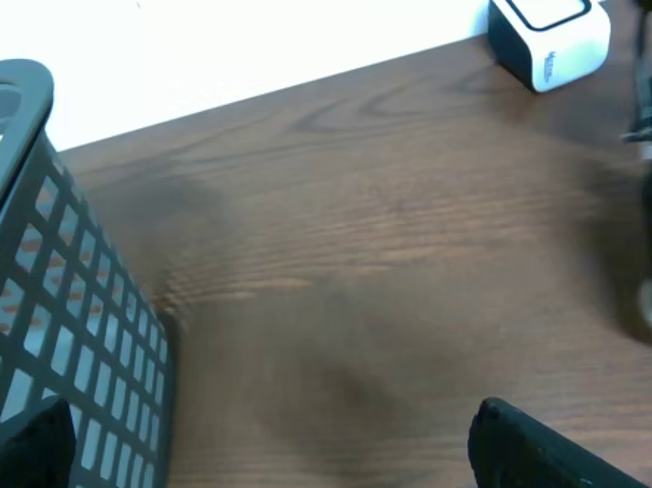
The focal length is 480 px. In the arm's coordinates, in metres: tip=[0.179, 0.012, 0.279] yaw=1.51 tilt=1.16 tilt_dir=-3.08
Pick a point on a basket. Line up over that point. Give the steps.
Basket: pixel (9, 350)
Going straight down, the gripper lands: below the image
Offset right in the image: about -0.141 m
Offset up in the image: about 0.070 m
Image right, in the arm's axes = (cos(yaw), sin(yaw)) = (cos(1.51), sin(1.51)) = (0.061, 0.998)
Image up, in the arm's axes = (-sin(yaw), cos(yaw)) = (-0.998, 0.061)
Move = offset right * image right + offset up * image up = -0.141 * (0.061, 0.998) + 0.070 * (-0.998, 0.061) = (-0.078, -0.136) m
Goal = tip + move = (0.179, 0.012) + (-0.078, -0.136) = (0.101, -0.124) m
Length of the move = sqrt((-0.078)^2 + (-0.136)^2) = 0.157 m
Lined up already (within 0.02 m)? 0.157 >= 0.02, so no
